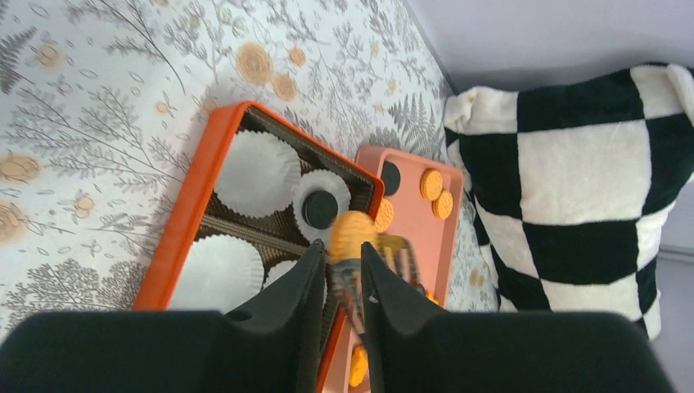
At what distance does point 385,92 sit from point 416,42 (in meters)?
0.11

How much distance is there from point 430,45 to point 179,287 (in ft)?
1.62

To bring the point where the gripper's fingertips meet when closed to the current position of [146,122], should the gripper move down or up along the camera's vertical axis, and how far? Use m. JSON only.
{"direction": "up", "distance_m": 0.084}

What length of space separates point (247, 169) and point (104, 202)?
0.387 feet

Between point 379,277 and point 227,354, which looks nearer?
point 227,354

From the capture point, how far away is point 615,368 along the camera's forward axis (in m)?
0.03

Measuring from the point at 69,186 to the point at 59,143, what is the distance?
0.103 feet

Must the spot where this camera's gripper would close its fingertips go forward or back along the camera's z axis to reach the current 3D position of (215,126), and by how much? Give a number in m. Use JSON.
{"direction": "forward", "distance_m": 0.159}

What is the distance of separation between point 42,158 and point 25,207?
3.6 cm

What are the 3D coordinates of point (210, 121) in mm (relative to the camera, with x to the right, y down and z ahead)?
(-126, -72, 321)

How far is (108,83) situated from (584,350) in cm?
33.4

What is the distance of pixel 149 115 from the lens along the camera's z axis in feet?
0.96

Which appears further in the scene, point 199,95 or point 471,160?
point 471,160

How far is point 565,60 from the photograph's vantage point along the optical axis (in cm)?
49.5

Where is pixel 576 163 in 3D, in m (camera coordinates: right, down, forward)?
(0.321, -0.052, 0.491)

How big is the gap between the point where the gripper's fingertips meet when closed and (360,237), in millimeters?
219

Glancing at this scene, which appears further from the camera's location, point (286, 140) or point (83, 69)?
point (286, 140)

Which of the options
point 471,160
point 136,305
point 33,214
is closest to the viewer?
point 33,214

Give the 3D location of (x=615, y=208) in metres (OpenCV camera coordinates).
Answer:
(0.383, 0.011, 0.499)

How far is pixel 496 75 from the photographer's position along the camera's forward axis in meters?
0.57

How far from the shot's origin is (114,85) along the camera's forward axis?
27.4 cm

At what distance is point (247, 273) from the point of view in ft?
1.17

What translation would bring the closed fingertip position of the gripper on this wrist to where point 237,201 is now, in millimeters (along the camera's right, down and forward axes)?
(-103, -17, 184)

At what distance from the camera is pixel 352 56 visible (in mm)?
445

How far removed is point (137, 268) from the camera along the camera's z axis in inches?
11.70

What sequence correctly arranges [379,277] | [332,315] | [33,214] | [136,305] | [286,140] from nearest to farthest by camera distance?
[379,277] → [33,214] → [136,305] → [286,140] → [332,315]

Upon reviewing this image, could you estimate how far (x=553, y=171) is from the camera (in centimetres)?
50.7
